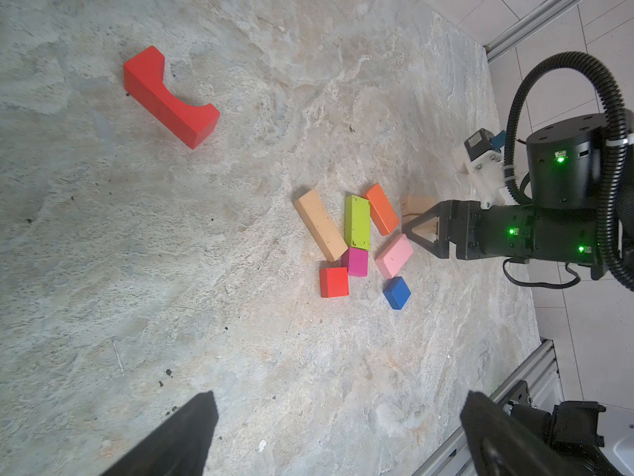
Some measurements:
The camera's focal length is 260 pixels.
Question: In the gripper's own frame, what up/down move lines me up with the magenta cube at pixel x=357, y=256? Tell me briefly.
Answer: Move 0.058 metres down.

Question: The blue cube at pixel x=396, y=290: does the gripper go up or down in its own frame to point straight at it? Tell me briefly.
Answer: It's down.

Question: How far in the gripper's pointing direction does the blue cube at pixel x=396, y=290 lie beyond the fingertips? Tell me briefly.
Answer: The blue cube at pixel x=396, y=290 is 0.231 metres ahead.

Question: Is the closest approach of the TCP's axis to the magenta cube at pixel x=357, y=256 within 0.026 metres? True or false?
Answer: false

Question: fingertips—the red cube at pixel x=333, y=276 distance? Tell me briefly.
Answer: The gap is 0.200 metres.

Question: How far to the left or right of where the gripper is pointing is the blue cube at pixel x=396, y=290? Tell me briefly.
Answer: About 0.079 metres right.

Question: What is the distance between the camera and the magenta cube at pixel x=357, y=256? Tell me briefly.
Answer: That's 0.316 metres.

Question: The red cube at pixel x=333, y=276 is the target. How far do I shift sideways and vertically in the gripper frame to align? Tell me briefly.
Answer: You'd move 0.004 metres left and 0.065 metres down.

